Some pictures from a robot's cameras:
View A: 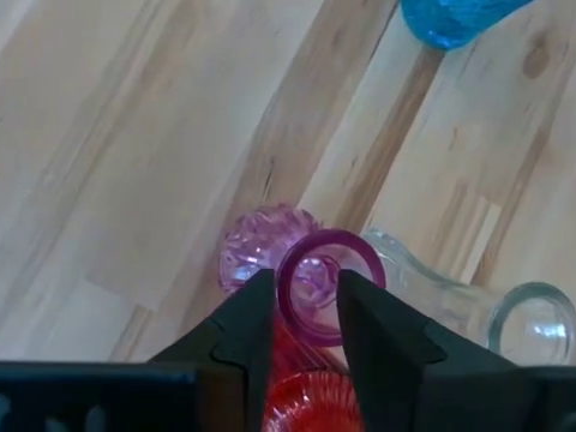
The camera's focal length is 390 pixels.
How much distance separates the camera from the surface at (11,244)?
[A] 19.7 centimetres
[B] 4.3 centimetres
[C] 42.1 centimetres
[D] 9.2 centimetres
A
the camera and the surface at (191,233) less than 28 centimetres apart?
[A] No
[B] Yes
B
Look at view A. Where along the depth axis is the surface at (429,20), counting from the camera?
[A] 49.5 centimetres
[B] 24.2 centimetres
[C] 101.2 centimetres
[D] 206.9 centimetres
B
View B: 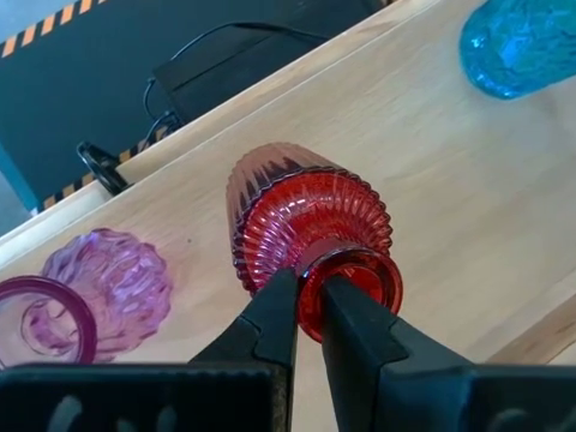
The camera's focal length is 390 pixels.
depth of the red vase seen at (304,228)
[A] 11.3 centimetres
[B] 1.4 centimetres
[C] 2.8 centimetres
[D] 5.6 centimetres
A
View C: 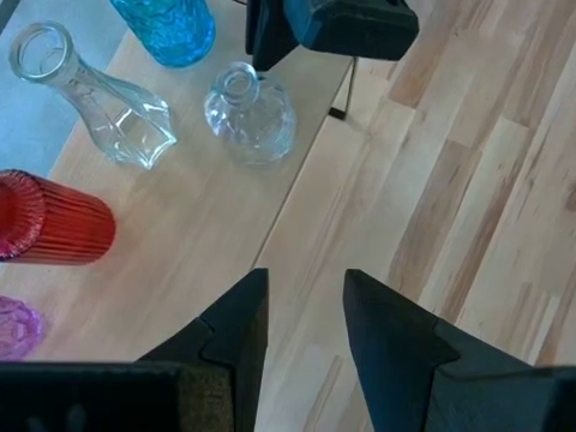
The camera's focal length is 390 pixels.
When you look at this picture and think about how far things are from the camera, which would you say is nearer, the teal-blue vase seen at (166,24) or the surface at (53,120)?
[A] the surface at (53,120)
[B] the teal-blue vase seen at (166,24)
B
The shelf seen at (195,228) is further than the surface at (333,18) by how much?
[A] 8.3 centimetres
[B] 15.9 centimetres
B
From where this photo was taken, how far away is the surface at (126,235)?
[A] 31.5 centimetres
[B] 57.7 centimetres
A
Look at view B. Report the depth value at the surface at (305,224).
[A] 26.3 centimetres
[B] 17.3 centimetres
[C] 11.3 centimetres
C
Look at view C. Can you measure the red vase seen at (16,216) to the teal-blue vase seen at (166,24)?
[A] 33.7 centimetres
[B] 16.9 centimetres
B
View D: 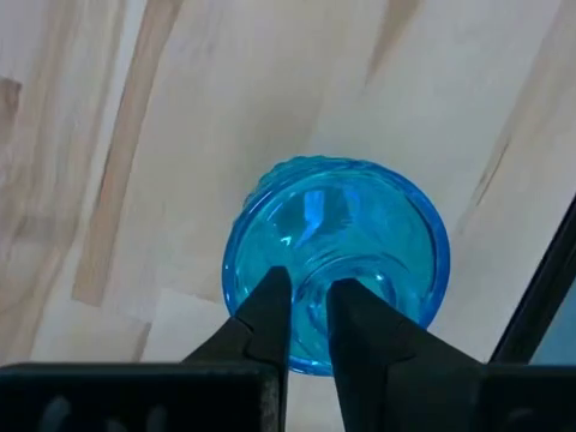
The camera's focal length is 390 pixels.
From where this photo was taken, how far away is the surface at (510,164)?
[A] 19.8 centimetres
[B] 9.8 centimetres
A
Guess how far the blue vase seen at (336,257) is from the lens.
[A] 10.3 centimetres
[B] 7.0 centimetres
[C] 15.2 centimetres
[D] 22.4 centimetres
A
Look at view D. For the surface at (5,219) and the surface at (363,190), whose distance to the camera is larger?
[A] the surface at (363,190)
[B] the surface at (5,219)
B
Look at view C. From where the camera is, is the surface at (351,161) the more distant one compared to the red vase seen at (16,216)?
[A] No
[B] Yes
B
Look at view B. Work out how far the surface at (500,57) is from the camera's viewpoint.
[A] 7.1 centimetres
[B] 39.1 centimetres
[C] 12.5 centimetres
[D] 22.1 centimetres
D
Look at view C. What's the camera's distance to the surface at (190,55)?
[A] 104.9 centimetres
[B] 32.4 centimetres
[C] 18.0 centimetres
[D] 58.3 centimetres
B
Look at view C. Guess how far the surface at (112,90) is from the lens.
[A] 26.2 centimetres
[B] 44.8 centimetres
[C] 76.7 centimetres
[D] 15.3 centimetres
A
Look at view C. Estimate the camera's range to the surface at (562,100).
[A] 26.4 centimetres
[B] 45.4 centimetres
B
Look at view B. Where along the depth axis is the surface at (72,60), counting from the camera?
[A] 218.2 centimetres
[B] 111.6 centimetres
B
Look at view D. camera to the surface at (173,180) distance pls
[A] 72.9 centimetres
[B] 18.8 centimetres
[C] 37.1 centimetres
B
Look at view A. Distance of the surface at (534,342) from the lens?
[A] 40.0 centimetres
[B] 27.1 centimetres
B
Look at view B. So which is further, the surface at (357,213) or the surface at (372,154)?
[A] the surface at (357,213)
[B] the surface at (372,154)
B
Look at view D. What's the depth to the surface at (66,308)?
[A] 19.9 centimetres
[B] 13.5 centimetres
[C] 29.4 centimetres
A
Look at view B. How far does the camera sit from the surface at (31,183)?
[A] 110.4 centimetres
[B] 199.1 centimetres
A
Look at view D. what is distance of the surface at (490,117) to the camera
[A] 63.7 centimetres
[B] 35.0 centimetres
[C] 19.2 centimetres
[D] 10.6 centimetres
C
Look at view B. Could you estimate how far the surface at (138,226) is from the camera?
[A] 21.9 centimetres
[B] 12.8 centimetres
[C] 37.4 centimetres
A
